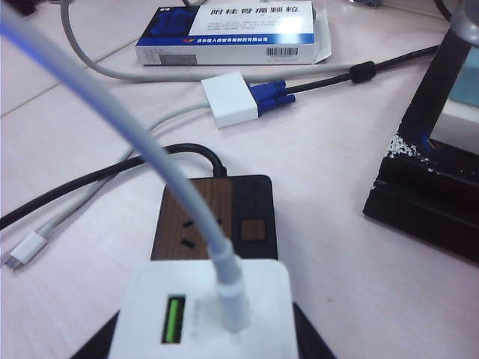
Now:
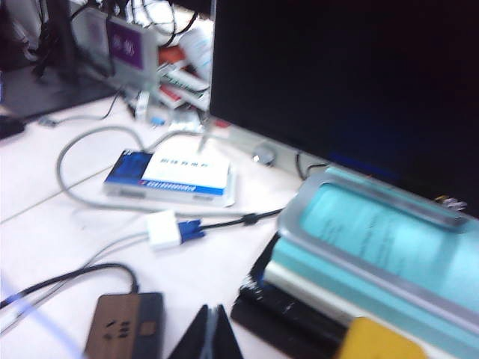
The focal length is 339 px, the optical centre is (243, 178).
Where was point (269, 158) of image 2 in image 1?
out of view
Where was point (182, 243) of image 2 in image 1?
[260, 115]
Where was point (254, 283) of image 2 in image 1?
[410, 149]
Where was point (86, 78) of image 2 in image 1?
out of view
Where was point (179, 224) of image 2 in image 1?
[251, 87]
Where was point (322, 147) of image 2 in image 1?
out of view
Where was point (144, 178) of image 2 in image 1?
[192, 34]
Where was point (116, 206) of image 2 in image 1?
[158, 77]
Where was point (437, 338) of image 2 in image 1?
out of view
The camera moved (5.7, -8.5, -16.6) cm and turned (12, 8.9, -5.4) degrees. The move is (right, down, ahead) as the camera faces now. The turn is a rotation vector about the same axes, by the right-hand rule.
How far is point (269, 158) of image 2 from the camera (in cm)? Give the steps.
In image 1: out of view, so can't triangulate
Estimated depth ≈ 65.3 cm
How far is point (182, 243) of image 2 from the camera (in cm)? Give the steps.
In image 1: (260, 115)
Lens distortion: small
Corrected for the turn = (260, 115) rotated by (-12, -8.9, 5.4) degrees = (210, 186)
Disparity in y = 186 - 243 = -57 px
Pixels from centre = 186 - 178 = 8 px
Depth = (focal length * move down - pixels from centre * move ahead) / disparity = (339 * (-8.5) - 8 * (-16.6)) / (-57) = (-2881.5 - (-132.8)) / (-57) = -2748.7 / (-57) = 48.2 cm
